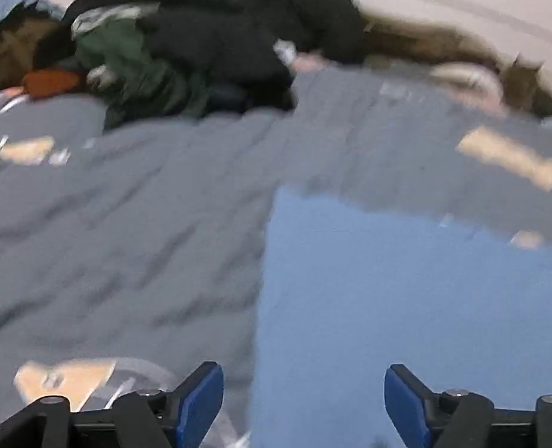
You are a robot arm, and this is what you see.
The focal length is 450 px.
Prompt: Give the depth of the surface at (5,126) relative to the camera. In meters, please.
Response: 0.495 m.

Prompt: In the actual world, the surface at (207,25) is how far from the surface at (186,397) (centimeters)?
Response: 63.2 cm.

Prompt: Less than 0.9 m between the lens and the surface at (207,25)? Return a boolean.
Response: True

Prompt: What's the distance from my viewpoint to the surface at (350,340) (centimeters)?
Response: 22.8 cm.

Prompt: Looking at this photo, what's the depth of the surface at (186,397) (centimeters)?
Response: 10.7 cm.

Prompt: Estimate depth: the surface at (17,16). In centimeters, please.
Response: 79.8 cm.

